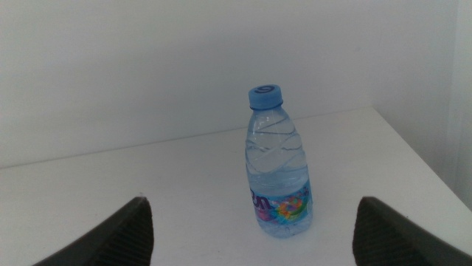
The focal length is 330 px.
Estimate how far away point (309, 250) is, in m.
0.349
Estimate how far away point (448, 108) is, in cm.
63.3
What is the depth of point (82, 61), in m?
0.615
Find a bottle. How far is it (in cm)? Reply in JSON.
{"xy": [276, 162], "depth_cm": 33.2}
